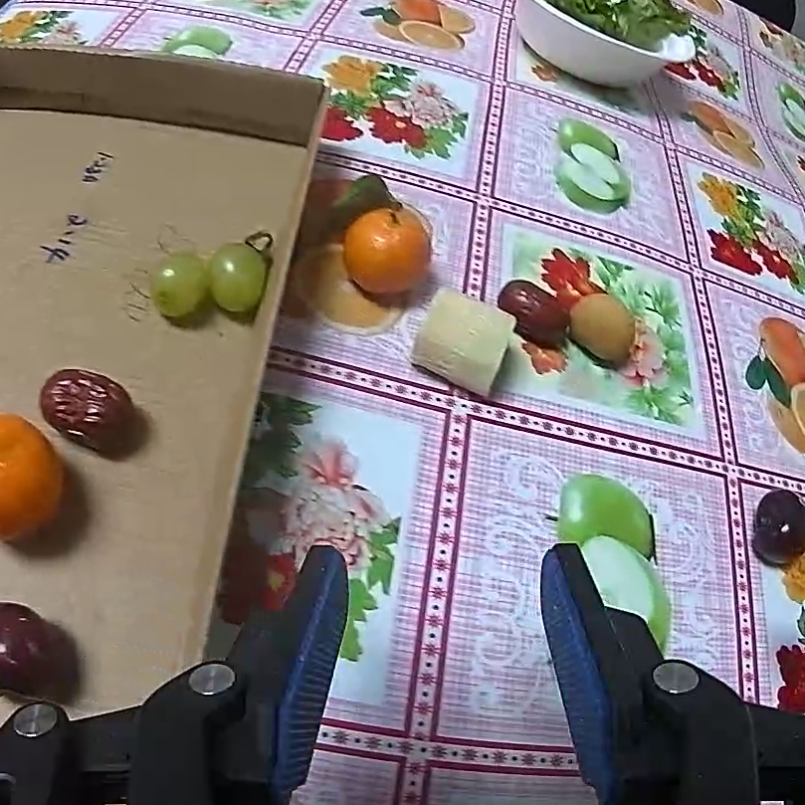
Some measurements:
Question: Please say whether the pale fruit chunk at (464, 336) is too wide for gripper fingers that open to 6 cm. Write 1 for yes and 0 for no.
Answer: 0

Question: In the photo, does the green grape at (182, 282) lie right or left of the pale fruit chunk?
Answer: Left.

